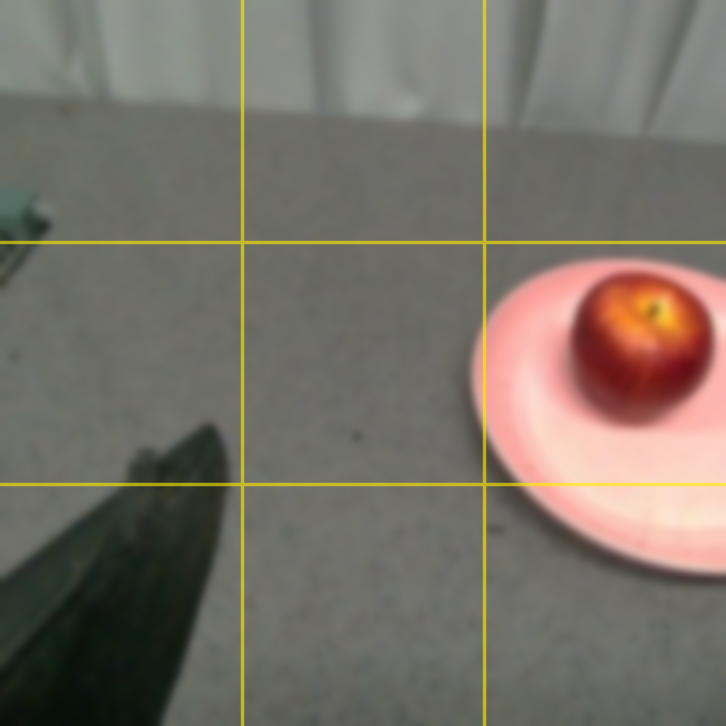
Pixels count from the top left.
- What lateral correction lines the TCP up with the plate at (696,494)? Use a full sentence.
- The left-right offset of the plate at (696,494) with respect to the end effector is 0.133 meters to the right.
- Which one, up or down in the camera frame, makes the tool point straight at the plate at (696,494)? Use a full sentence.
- Seen from the hand camera, aiming at the plate at (696,494) calls for a shift down.
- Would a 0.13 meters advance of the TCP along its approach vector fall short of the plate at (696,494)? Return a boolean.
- true
